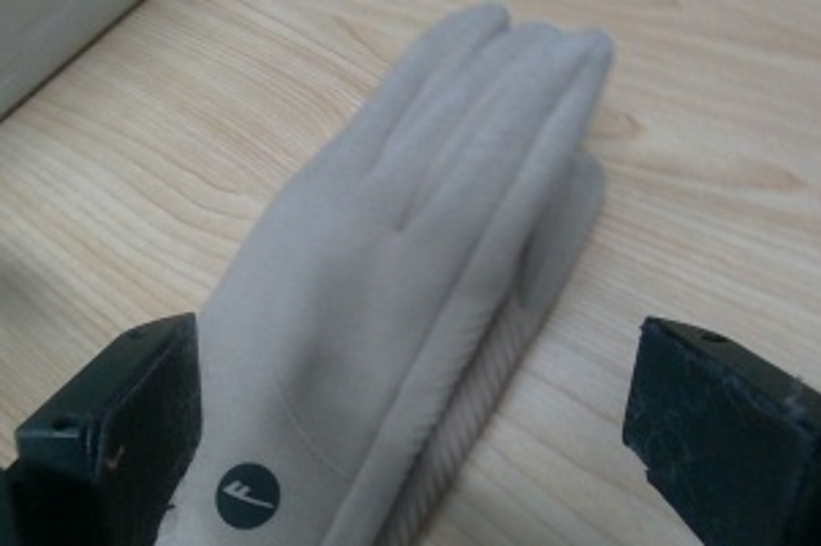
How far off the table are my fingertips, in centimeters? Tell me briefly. The tips are 5.9 centimeters up.
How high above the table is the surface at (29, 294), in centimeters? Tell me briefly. It's 0.0 centimeters up.
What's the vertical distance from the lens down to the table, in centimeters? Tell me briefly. The camera is at 16.1 centimeters.
